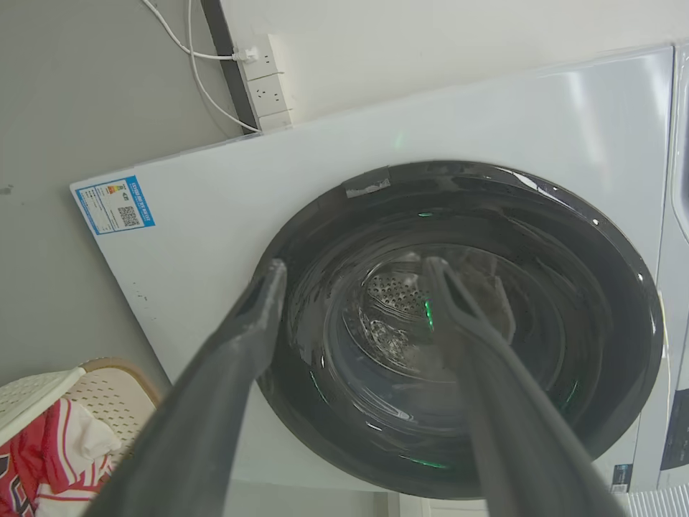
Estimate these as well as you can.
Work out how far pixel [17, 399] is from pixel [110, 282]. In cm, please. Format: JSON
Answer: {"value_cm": 24.5}
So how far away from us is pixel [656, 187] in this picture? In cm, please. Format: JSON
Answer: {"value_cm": 33.7}
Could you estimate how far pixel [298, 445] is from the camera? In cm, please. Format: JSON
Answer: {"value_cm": 58.9}
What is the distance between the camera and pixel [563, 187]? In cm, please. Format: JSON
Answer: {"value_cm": 32.9}
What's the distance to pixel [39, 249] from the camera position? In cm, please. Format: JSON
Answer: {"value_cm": 47.0}
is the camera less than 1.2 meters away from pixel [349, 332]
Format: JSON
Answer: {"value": true}
